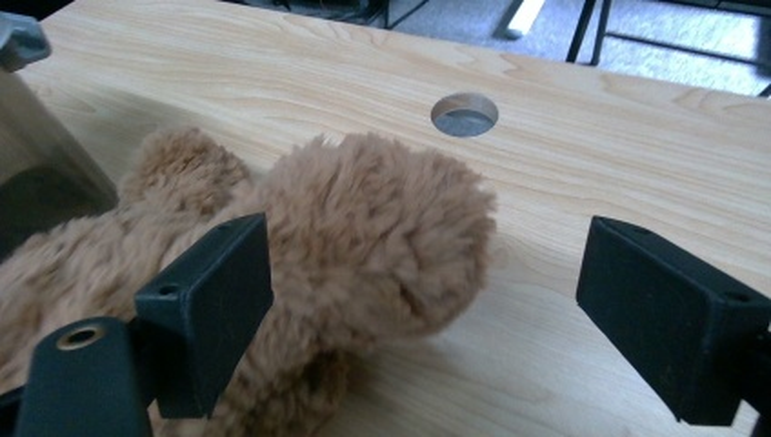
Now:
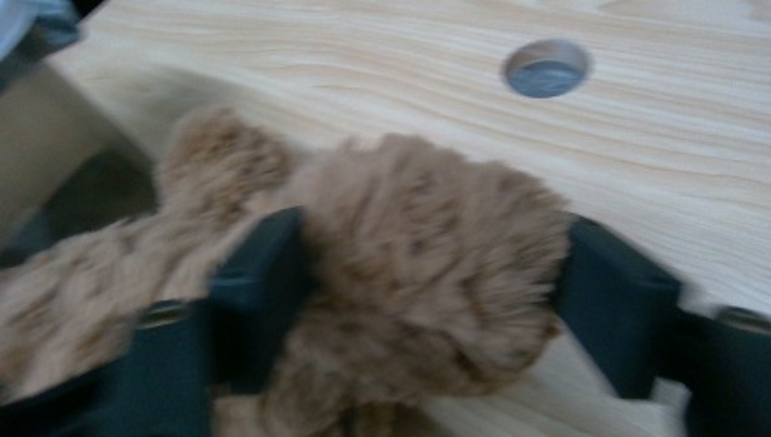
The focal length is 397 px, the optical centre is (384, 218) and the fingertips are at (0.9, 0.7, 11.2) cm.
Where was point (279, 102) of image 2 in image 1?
[232, 129]
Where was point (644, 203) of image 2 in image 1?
[538, 218]
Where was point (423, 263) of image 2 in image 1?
[375, 224]
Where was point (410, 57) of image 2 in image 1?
[353, 98]
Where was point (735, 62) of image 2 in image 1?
[596, 121]
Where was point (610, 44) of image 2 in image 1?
[512, 100]
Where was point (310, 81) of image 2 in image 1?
[262, 112]
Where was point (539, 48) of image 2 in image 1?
[459, 98]
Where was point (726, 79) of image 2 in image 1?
[591, 131]
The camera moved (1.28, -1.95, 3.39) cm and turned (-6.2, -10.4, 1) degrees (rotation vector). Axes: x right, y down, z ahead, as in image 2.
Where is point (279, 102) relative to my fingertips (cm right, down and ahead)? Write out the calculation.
Same point in image 1: (232, 129)
Lens distortion: small
Corrected for the turn = (232, 129) rotated by (6.2, 10.4, -1) degrees = (305, 90)
Shift in x = 305 − 279 = 26 px
Pixels from centre = 305 − 384 = -79 px
Depth = (focal length × move right − pixels from centre × move ahead) / shift = (397 × 1.28 − (-79) × 3.39) / 26 = (508.16 − (-267.81)) / 26 = 775.97 / 26 = 29.8 cm
Right of the camera = (x − centre x) × depth / focal length = (279 − 384) × 29.8 / 397 = -7.9 cm
Down from the camera = (y − centre y) × depth / focal length = (102 − 218) × 29.8 / 397 = -8.7 cm
Offset = (right, down, depth) − fingertips = (-7.9, -8.7, 29.8) − (0.9, 0.7, 11.2) = (-8.8, -9.4, 18.6) cm
Between the fingers? no
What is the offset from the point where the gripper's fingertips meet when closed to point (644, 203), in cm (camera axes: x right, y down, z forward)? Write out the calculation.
Same point in image 1: (538, 218)
Lens distortion: small
Corrected for the turn = (538, 218) rotated by (6.2, 10.4, -1) degrees = (629, 169)
Shift in y = 169 − 203 = -34 px
Pixels from centre = 169 − 218 = -49 px
Depth = (focal length × move down − pixels from centre × move ahead) / shift = (397 × (-1.95) − (-49) × 3.39) / (-34) = (-774.15 − (-166.11)) / (-34) = -608.04 / (-34) = 17.9 cm
Right of the camera = (x − centre x) × depth / focal length = (644 − 384) × 17.9 / 397 = 11.7 cm
Down from the camera = (y − centre y) × depth / focal length = (203 − 218) × 17.9 / 397 = -0.7 cm
Offset = (right, down, depth) − fingertips = (11.7, -0.7, 17.9) − (0.9, 0.7, 11.2) = (10.8, -1.4, 6.7) cm
Between the fingers? no
